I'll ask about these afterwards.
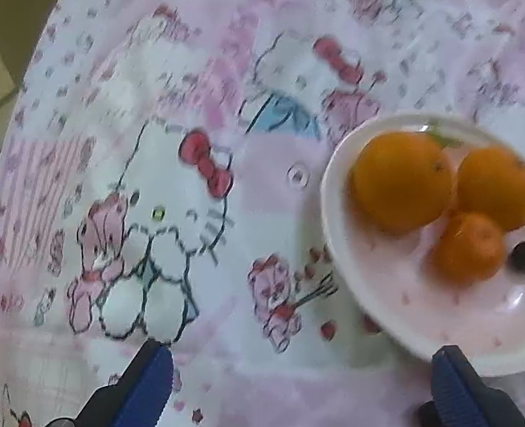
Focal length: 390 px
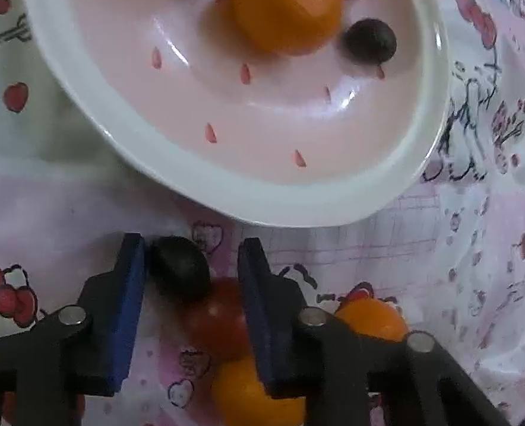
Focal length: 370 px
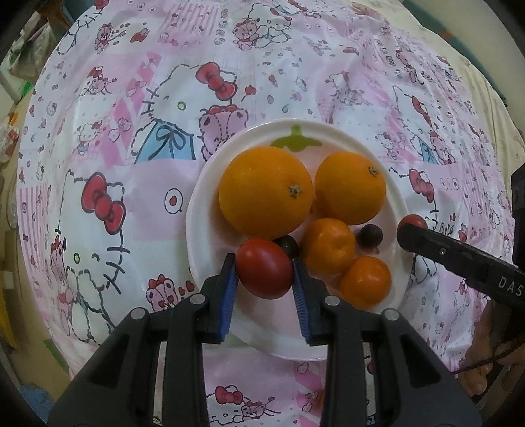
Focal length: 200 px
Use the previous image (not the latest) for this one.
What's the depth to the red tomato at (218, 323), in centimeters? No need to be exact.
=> Roughly 12cm.
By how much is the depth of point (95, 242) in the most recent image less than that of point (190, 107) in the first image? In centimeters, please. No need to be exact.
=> 15cm.
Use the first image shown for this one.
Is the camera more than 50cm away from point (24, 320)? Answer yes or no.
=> No.
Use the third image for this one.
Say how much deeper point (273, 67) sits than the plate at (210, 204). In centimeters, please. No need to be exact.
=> Roughly 5cm.
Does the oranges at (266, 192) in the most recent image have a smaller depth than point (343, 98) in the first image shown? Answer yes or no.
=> Yes.
